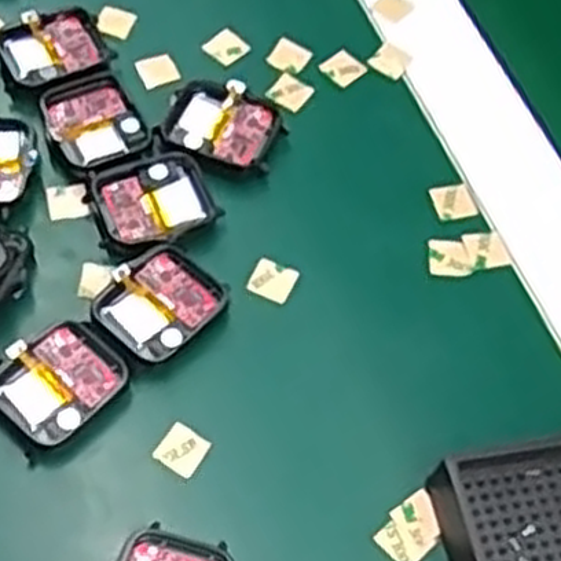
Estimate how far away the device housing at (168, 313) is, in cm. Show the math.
Edges: (115, 347), (201, 269)
Actual span ~ 4.2 cm
Span in the image = sqrt((201 - 115)**2 + (347 - 269)**2) = 116 px
Focal length ~ 1020 px
Depth = focal length * actual span / span in the image = 1020 * 4.2 / 116 = 36.9 cm
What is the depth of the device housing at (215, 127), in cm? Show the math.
Edges: (173, 99), (273, 147)
Actual span ~ 4.4 cm
Span in the image = sqrt((273 - 173)**2 + (147 - 99)**2) = 111 px
Depth = focal length * actual span / span in the image = 1020 * 4.4 / 111 = 40.4 cm
